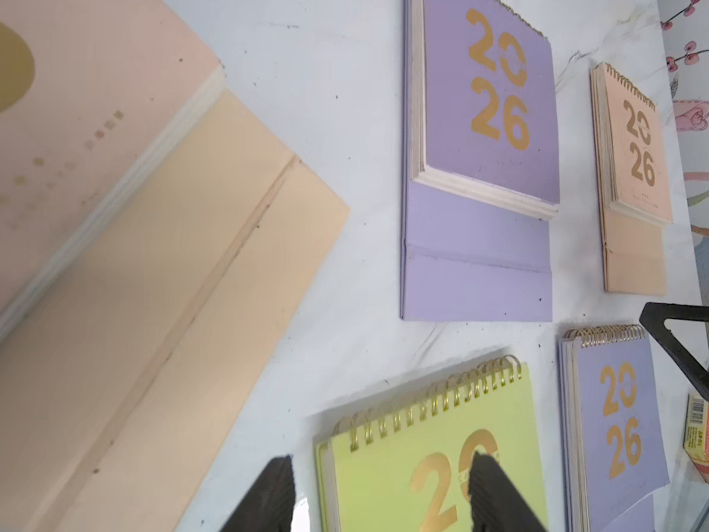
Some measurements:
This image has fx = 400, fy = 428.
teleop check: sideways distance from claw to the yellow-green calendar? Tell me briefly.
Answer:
Roughly 5 mm to the right for the yellow-green calendar.
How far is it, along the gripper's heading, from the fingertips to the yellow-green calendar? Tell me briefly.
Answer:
Around 63 mm forward.
